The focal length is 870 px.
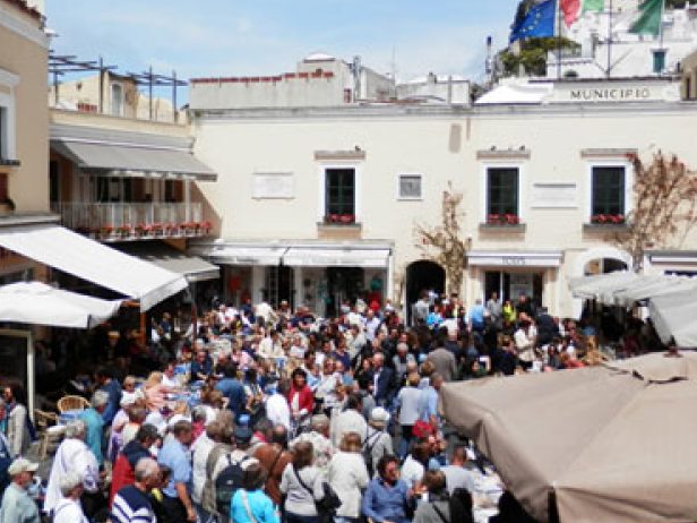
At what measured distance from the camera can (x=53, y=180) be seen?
20.5 meters

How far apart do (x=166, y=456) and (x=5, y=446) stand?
213 cm

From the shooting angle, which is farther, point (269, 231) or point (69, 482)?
point (269, 231)

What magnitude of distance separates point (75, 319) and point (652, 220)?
16.6m

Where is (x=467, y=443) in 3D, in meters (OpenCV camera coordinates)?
(1.62, 2.47, 11.98)

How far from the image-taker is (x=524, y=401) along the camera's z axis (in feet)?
21.5

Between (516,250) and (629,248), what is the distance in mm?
2936

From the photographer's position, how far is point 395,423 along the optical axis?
12566 millimetres

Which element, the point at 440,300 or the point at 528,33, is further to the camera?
the point at 528,33

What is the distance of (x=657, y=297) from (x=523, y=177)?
34.2 ft

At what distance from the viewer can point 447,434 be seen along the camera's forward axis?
487 inches

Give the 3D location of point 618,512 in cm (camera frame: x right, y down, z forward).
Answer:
(152, 142, 503)

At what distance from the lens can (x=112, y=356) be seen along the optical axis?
643 inches

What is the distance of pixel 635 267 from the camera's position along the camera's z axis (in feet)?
77.4

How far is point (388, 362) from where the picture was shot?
13834mm

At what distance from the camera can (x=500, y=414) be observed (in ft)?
21.0

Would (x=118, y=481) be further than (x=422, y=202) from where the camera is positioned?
No

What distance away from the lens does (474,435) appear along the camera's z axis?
6675mm

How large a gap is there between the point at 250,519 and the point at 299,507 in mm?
816

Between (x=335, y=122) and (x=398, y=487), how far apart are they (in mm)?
17821

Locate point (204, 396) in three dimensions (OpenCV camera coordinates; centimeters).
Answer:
(-165, 155, 993)

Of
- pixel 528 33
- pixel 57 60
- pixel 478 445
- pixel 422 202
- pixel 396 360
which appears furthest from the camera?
pixel 528 33

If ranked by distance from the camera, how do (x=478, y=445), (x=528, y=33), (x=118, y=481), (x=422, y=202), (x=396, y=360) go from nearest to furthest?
(x=478, y=445) < (x=118, y=481) < (x=396, y=360) < (x=422, y=202) < (x=528, y=33)
